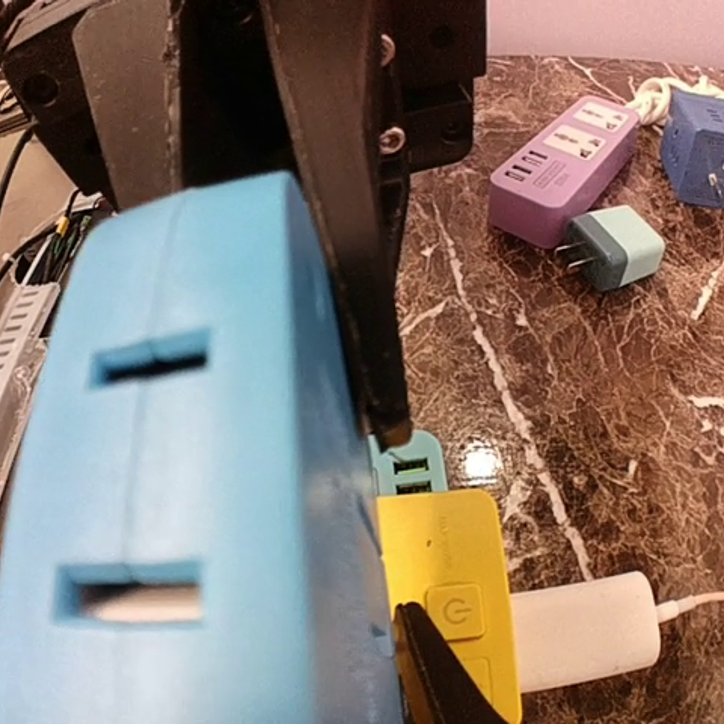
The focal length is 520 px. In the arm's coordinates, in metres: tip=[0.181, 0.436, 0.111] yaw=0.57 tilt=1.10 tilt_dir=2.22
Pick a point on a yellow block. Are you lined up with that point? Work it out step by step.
Yellow block: pixel (444, 557)
Where the gripper would land if it went straight down: (367, 659)
Offset right in the picture ≈ 0.026 m
Offset up in the picture ≈ 0.016 m
Picture right, in the arm's axes = (cos(yaw), sin(yaw)) = (cos(0.57), sin(0.57)) = (0.842, 0.540)
Picture up, in the arm's axes = (-sin(yaw), cos(yaw)) = (-0.540, 0.842)
Move = offset right × picture right + offset up × picture up = 0.026 × (0.842, 0.540) + 0.016 × (-0.540, 0.842) = (0.013, 0.028) m
Goal = tip + move = (0.181, 0.436) + (0.013, 0.028) = (0.194, 0.464) m
Distance to move = √(0.013² + 0.028²) = 0.031 m
Lined up (within 0.02 m)? 0.031 ≥ 0.02, so no
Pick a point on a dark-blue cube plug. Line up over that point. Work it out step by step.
Dark-blue cube plug: pixel (715, 151)
Where the gripper would land if it went straight down: (367, 659)
Offset right in the picture ≈ 0.247 m
Offset up in the picture ≈ 0.239 m
Picture right, in the arm's axes = (cos(yaw), sin(yaw)) = (cos(0.57), sin(0.57)) = (0.842, 0.540)
Picture up, in the arm's axes = (-sin(yaw), cos(yaw)) = (-0.540, 0.842)
Move = offset right × picture right + offset up × picture up = 0.247 × (0.842, 0.540) + 0.239 × (-0.540, 0.842) = (0.079, 0.335) m
Goal = tip + move = (0.181, 0.436) + (0.079, 0.335) = (0.260, 0.771) m
Distance to move = √(0.079² + 0.335²) = 0.344 m
Lined up already (within 0.02 m)? 0.344 ≥ 0.02, so no
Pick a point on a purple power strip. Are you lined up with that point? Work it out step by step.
Purple power strip: pixel (551, 181)
Where the gripper would land if it went straight down: (367, 659)
Offset right in the picture ≈ 0.124 m
Offset up in the picture ≈ 0.229 m
Picture right, in the arm's axes = (cos(yaw), sin(yaw)) = (cos(0.57), sin(0.57)) = (0.842, 0.540)
Picture up, in the arm's axes = (-sin(yaw), cos(yaw)) = (-0.540, 0.842)
Move = offset right × picture right + offset up × picture up = 0.124 × (0.842, 0.540) + 0.229 × (-0.540, 0.842) = (-0.019, 0.260) m
Goal = tip + move = (0.181, 0.436) + (-0.019, 0.260) = (0.162, 0.696) m
Distance to move = √((-0.019)² + 0.260²) = 0.261 m
Lined up (within 0.02 m)? 0.261 ≥ 0.02, so no
